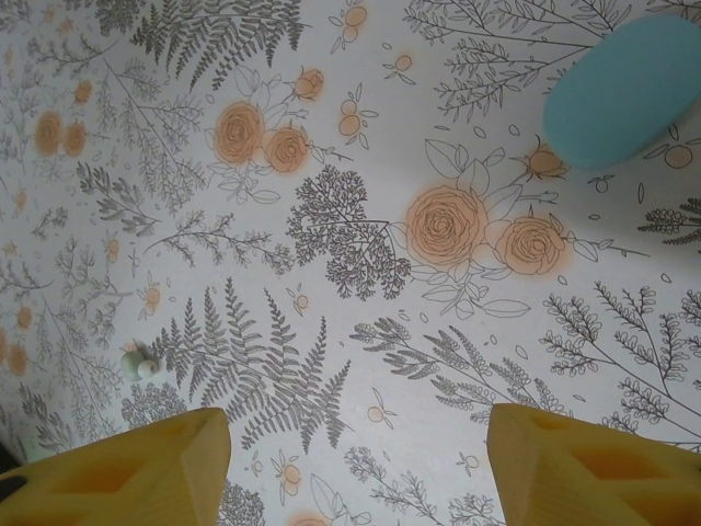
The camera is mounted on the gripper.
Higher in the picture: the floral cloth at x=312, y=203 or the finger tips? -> the floral cloth at x=312, y=203
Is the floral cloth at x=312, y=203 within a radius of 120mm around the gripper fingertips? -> no
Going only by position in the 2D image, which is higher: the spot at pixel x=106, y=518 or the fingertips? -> the fingertips
